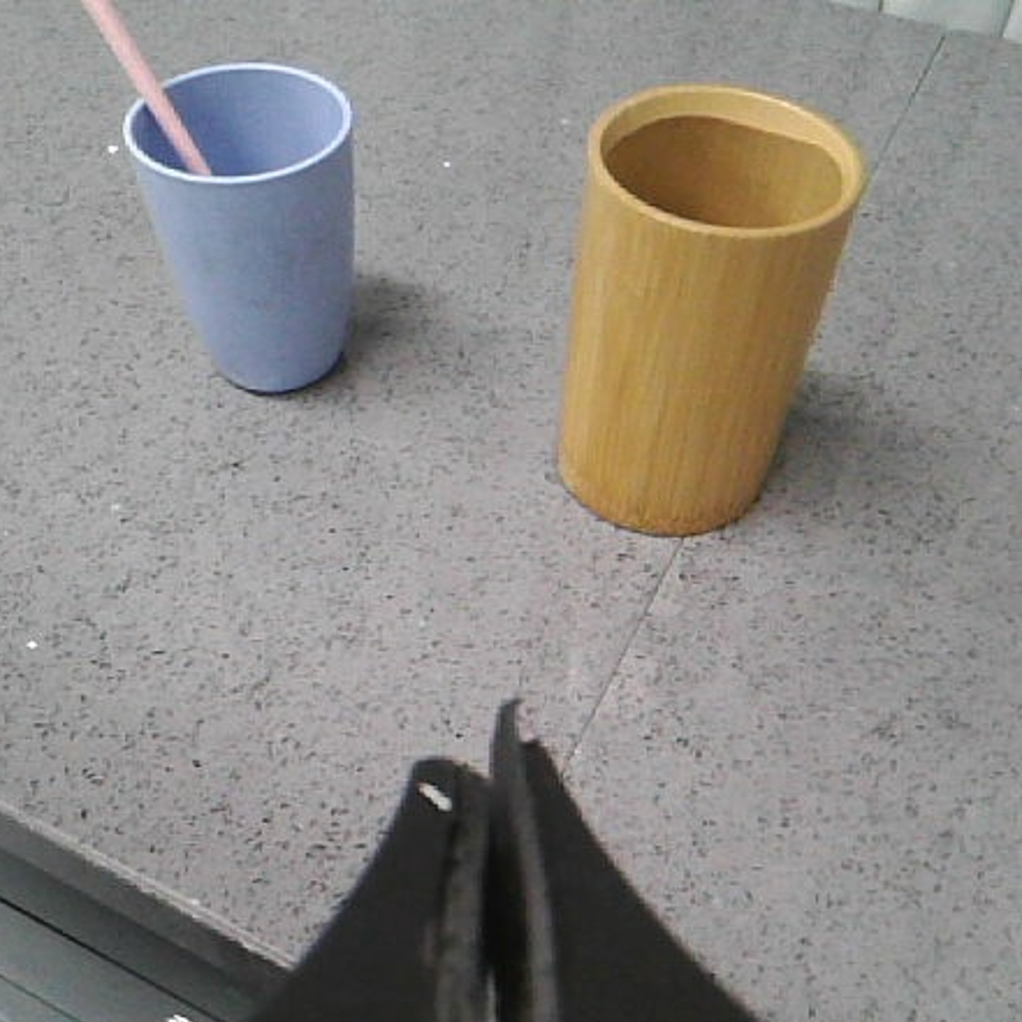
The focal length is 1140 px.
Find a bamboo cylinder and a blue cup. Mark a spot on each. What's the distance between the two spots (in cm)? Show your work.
Bamboo cylinder: at (719, 191), depth ≈ 38.4 cm
Blue cup: at (256, 237), depth ≈ 39.3 cm
Difference across the image ≈ 15.7 cm
Depth difference = 39.3 - 38.4 = 0.9 cm
Total distance = √(difference across the image² + depth difference²) = √(15.7² + 0.9²) = 15.7 cm
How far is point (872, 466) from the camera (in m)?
0.44
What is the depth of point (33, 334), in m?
0.49
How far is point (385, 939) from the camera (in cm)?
8.0
